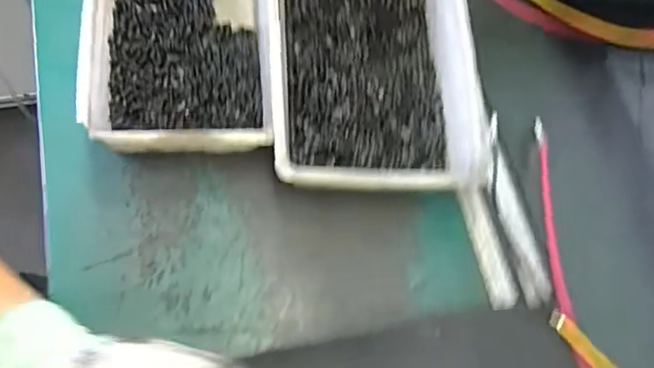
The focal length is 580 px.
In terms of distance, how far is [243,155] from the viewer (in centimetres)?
42.5

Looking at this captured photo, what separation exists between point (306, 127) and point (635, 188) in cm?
25.2

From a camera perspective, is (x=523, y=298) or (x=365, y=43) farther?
(x=365, y=43)

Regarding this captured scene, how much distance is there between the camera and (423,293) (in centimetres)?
41.4

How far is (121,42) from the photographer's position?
1.397 feet

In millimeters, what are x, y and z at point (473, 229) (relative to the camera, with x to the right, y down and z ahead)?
(101, 32, 431)

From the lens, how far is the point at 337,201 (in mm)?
419

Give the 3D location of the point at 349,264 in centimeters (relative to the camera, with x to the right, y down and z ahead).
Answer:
(1.3, 5.6, 40.7)

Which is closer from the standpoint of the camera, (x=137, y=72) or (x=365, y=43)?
(x=137, y=72)

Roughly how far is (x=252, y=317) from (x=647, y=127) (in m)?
0.339

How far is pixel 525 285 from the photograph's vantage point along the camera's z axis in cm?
42.2

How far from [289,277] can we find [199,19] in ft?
0.728

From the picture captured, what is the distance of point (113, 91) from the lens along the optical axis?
0.410m

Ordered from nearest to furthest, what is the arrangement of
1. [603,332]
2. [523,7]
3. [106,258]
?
[106,258], [603,332], [523,7]

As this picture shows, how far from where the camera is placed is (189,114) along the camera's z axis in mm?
418

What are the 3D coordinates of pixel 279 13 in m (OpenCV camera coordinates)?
(-0.037, -0.127, 0.424)

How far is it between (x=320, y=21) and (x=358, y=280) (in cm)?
20.1

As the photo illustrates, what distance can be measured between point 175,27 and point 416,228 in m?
0.241

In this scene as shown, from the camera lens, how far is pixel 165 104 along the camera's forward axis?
0.416 meters

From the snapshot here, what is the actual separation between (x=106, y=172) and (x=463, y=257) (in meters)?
0.265

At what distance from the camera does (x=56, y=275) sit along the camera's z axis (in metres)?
0.386

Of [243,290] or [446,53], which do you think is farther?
[446,53]

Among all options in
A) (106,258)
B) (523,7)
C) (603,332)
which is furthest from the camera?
(523,7)
